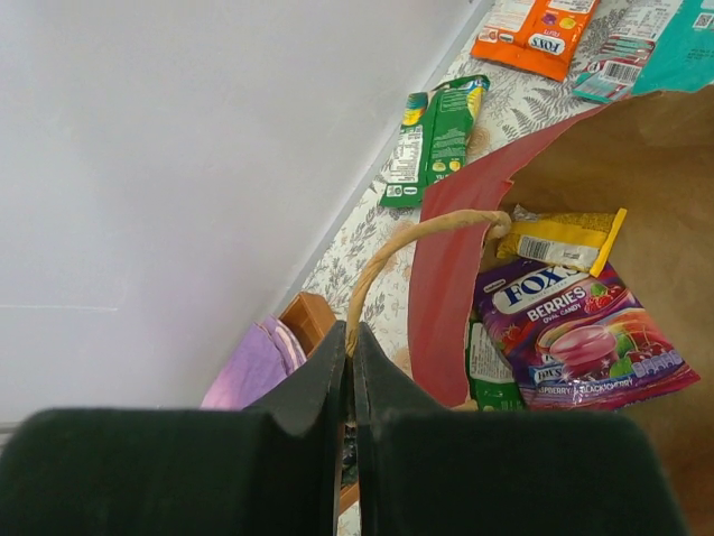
### Say the depth of point 131,381. Round it. Tell me briefly.
68cm from the camera.

### Which of point 510,267 and point 657,296 is at the front, depth-wise? Answer in a sentence.
The nearer one is point 657,296.

### How far does the camera sit from point 360,340? Round it. Answer in a sentence.
The depth is 12cm.

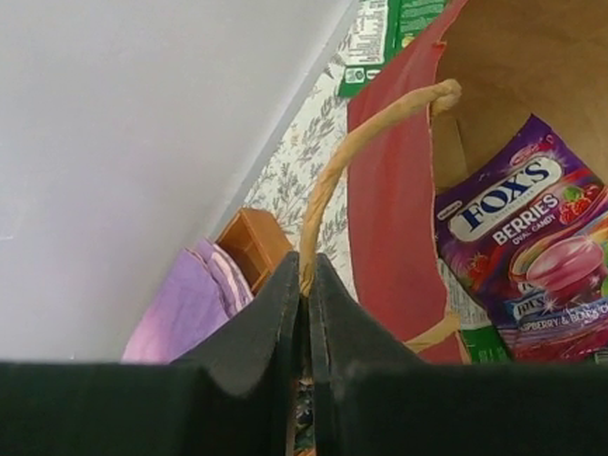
### Say the depth of point 135,2. Round it. Tell me briefly.
50cm from the camera.

### Which of point 552,93 and point 134,139 is at the front, depth-wise? Answer in a sentence.
The nearer one is point 552,93.

### How far does the camera sit from point 604,256? Round it. Answer in a sentence.
The depth is 36cm.

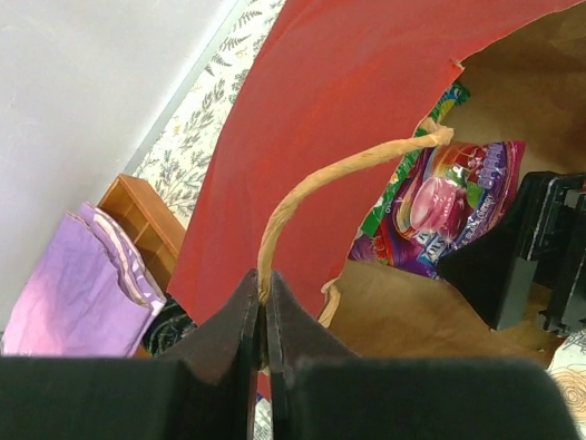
### Say the depth of point 206,57. Round it. Tell me briefly.
56cm from the camera.

### Which of point 533,272 and point 64,341 is at the front, depth-wise? Answer in a sentence.
The nearer one is point 533,272.

### How far does the camera sit from point 56,3? Round it. Answer in a sentence.
The depth is 42cm.

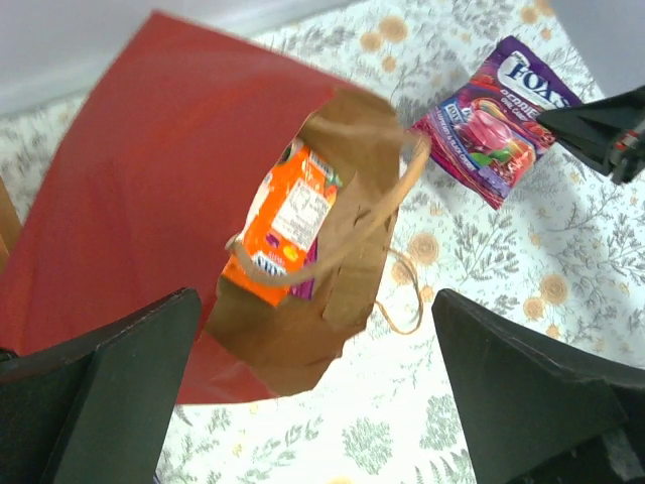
### Say the depth of point 55,299. Round it. Tell me briefly.
26cm from the camera.

### Which of point 143,453 and point 453,361 is at the front, depth-wise? Answer in a sentence.
The nearer one is point 143,453.

### How far does the camera sit from point 457,403? Round it. Answer in a sentence.
The depth is 13cm.

